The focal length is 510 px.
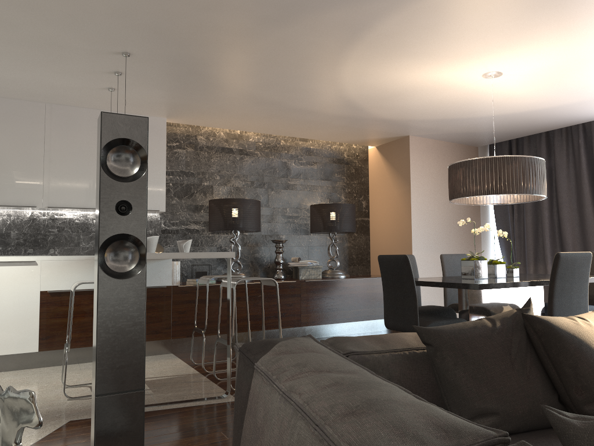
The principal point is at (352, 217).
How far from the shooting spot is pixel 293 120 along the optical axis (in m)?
5.79

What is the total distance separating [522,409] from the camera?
1.51 metres

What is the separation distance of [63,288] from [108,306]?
425 centimetres

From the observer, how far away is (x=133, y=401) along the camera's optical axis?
1.06 metres

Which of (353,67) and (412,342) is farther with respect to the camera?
(353,67)

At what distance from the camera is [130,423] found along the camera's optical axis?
1.05 metres

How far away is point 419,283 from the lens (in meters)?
3.95

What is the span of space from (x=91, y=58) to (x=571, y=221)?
18.3 ft

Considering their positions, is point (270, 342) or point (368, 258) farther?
point (368, 258)

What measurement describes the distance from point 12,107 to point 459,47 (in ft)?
13.7

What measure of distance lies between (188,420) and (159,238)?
3195 mm

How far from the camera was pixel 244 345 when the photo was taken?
1.61 meters

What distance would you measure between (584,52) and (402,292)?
2331 millimetres

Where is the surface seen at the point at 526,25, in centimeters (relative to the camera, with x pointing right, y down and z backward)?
(118, -130, -346)

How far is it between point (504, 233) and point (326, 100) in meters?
2.14

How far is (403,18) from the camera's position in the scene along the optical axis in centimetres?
333

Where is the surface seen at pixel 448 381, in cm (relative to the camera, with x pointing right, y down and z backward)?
(29, 49, -154)

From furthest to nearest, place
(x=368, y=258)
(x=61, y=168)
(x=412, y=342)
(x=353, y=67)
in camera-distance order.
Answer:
(x=368, y=258), (x=61, y=168), (x=353, y=67), (x=412, y=342)

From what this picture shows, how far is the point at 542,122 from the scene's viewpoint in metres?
6.06

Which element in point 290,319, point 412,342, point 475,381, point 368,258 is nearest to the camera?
point 475,381

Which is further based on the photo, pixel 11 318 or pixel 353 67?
pixel 11 318

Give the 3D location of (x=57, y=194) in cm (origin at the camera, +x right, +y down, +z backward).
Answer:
(-291, -23, -501)

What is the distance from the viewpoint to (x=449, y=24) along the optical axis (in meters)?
3.43
